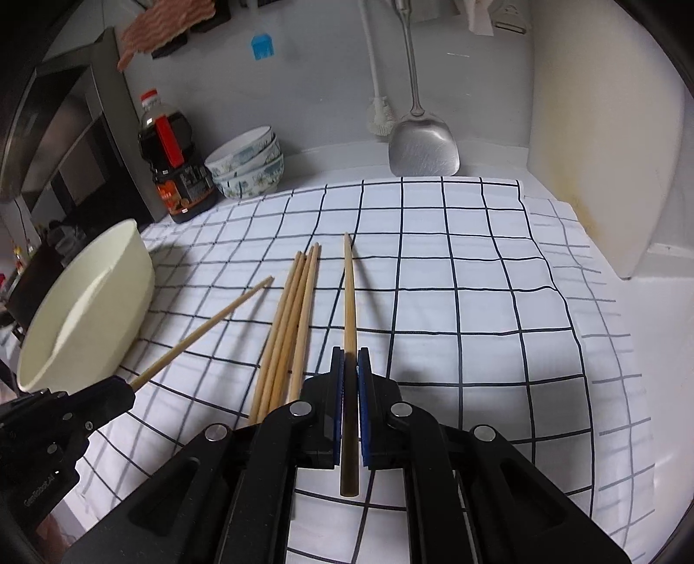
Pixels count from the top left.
[request] the depth at point (249,83)? Reply in plain English.
[reply] It's roughly 31.0 centimetres from the lens.
[request] Point (203,372) — depth? Reply in plain English.
[reply] About 18.7 centimetres from the camera.
[request] Find which of point (368,121) and point (479,248) lies farther from the camera. Reply in plain English.
[reply] Point (368,121) is deeper.
[request] Point (145,263) — depth? Reply in plain English.
[reply] The depth is 25.0 centimetres.
[request] Which is closest to the camera between point (466,234) and point (329,496)? Reply in plain English.
[reply] Point (329,496) is in front.
